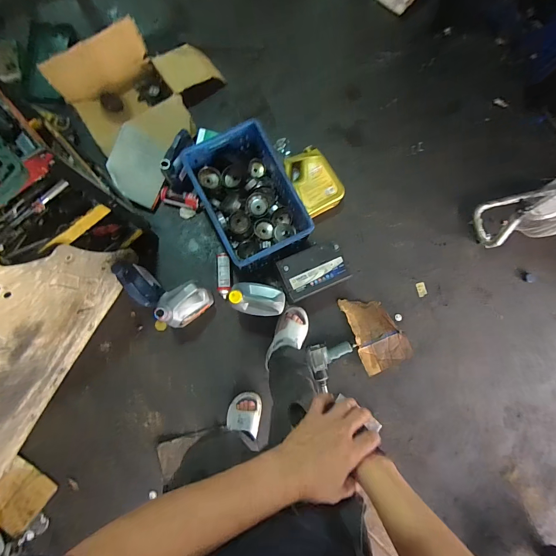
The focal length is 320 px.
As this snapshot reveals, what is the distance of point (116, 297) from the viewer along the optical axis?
130.7 centimetres

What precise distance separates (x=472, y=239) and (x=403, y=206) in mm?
356

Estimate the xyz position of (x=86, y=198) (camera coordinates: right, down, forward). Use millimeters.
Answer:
(-562, -233, 930)

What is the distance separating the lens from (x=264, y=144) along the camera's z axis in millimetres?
1208

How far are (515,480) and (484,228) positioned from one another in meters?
1.114

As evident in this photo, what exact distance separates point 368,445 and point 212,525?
229mm

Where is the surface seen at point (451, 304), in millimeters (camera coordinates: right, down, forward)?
(788, 120, 1452)

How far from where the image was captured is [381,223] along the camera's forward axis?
1446 millimetres

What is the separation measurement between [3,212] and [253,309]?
0.800m

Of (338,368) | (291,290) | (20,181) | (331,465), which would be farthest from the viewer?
(338,368)

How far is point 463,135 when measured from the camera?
5.243 ft

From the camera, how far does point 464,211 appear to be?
1501 millimetres

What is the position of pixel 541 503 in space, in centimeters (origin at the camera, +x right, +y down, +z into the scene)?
(114.1, 97.2, 140.1)

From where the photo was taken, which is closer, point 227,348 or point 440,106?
point 227,348

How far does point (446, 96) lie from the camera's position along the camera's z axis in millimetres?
1627

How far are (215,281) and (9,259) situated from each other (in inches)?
26.44

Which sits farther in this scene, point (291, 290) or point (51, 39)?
point (51, 39)

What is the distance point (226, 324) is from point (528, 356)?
136.8 centimetres

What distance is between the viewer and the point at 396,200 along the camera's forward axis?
4.858 feet

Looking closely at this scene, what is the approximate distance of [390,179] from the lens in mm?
1484

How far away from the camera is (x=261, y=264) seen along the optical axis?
4.465 ft

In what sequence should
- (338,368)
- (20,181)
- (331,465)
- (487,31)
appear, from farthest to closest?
(487,31)
(338,368)
(20,181)
(331,465)

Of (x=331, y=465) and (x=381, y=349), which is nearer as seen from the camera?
(x=331, y=465)
